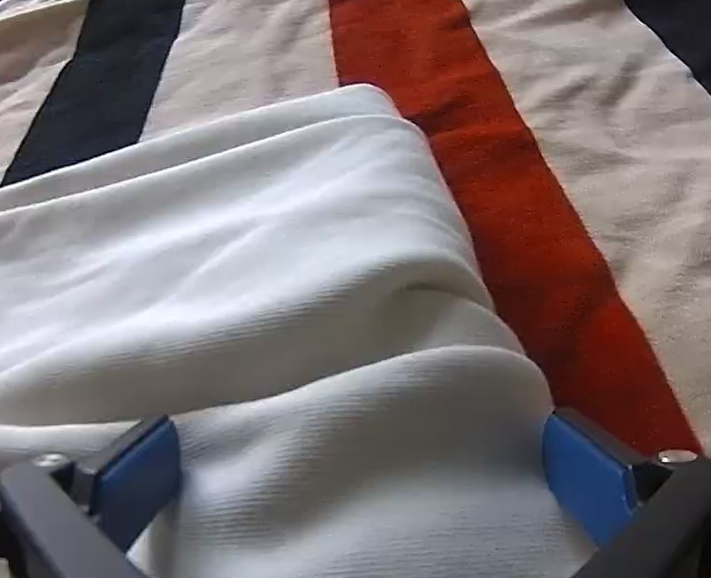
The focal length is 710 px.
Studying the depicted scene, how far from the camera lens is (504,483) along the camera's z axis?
0.142 metres

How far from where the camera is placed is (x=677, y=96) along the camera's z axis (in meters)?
0.353

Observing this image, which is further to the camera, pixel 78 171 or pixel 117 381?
pixel 78 171

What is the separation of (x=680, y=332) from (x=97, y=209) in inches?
9.23

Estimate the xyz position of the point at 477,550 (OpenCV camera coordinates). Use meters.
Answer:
(0.024, 0.051, 0.130)

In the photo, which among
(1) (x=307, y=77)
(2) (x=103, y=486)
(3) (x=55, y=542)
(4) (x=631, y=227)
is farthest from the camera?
(1) (x=307, y=77)

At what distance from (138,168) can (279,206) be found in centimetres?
10.7

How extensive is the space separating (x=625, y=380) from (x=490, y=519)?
10.1 cm

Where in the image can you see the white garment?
[124, 277]

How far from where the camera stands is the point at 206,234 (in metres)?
0.231

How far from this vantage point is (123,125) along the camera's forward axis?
409 mm

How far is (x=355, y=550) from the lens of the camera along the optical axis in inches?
5.18

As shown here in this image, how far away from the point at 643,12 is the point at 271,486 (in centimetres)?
42.0

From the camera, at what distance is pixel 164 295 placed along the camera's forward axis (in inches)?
8.30

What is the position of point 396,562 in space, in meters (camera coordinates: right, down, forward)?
(0.008, 0.052, 0.128)

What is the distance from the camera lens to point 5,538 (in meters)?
0.083

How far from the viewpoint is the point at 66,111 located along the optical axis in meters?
0.442

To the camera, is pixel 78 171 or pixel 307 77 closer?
pixel 78 171
